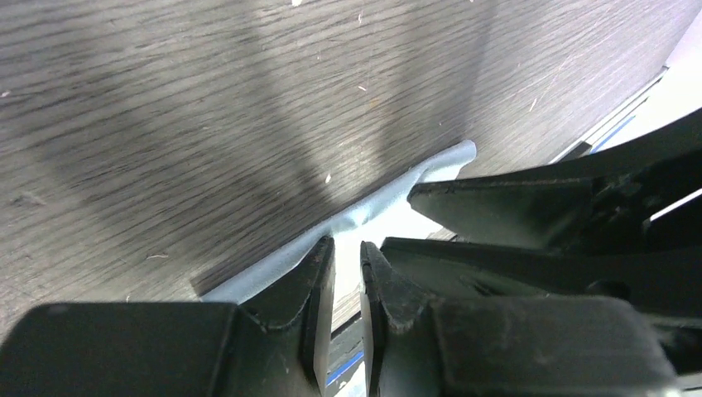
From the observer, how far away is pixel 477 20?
0.13m

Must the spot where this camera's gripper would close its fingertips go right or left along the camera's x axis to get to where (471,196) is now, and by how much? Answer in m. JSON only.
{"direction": "right", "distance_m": 0.054}

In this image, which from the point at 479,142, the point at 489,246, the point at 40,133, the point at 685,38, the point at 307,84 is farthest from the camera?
the point at 685,38

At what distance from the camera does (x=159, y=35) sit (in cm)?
6.7

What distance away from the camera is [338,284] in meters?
0.18

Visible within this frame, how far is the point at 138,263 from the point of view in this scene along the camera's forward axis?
0.09 metres

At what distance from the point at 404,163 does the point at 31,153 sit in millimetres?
123

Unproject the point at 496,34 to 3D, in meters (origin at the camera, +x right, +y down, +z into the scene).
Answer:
(0.059, -0.067, 0.144)

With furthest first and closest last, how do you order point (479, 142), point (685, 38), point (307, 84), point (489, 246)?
point (685, 38) → point (479, 142) → point (489, 246) → point (307, 84)

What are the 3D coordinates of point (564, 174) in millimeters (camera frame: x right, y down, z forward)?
(81, -10, 134)

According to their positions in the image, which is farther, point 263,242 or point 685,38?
point 685,38

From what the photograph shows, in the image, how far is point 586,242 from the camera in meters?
0.14

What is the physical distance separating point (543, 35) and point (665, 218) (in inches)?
3.97

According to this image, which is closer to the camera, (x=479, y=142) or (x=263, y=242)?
(x=263, y=242)

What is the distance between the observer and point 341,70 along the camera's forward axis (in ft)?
0.33

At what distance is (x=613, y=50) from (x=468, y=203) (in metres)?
0.21

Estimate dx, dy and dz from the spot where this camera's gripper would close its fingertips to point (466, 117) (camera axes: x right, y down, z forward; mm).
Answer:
(57, -57, 19)

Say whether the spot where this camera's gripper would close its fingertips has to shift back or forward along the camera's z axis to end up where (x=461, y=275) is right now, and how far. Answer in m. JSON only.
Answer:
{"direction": "back", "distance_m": 0.026}

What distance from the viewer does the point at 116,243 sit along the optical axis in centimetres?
8.6

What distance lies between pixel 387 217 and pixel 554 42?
129 mm

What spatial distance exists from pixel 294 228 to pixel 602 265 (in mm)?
97

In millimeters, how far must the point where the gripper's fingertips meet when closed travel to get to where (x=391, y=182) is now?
34

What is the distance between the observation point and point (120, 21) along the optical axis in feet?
0.20

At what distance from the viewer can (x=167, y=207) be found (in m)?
0.09

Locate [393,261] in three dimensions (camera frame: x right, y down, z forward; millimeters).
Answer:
(17, 24, 140)

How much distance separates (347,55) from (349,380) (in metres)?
0.27
